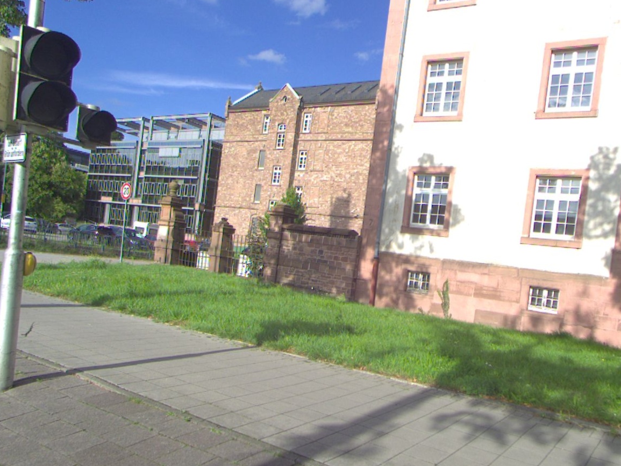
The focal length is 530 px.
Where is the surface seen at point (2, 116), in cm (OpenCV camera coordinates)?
(-250, -90, 479)

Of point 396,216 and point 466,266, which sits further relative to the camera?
point 396,216

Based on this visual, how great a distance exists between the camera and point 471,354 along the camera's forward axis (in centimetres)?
743

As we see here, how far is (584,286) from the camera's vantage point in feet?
42.2

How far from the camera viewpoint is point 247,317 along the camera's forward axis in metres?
8.74

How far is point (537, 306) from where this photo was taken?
44.7ft

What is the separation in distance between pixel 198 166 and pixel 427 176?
56880 millimetres

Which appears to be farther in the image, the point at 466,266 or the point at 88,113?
the point at 466,266

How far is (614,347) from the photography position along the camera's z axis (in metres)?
10.7

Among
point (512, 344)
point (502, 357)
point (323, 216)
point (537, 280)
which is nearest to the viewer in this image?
point (502, 357)

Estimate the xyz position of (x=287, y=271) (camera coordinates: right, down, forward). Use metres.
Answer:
(-0.78, 1.31, 18.68)

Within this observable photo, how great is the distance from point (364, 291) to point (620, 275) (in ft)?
24.7

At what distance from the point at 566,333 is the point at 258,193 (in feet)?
176

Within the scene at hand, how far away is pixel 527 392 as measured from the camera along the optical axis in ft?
18.5

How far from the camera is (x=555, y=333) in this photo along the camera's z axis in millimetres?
11708

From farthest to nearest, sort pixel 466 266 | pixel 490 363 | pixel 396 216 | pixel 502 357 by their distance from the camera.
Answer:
pixel 396 216 → pixel 466 266 → pixel 502 357 → pixel 490 363

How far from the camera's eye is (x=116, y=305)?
32.5ft

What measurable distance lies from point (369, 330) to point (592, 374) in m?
3.78

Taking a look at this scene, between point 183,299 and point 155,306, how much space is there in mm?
1083

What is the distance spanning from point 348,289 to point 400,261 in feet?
6.50

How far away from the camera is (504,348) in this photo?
8635 mm

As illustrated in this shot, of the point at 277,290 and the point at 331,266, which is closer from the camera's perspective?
the point at 277,290

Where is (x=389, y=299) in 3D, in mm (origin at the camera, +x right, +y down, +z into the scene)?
(2457, 1996, 16261)
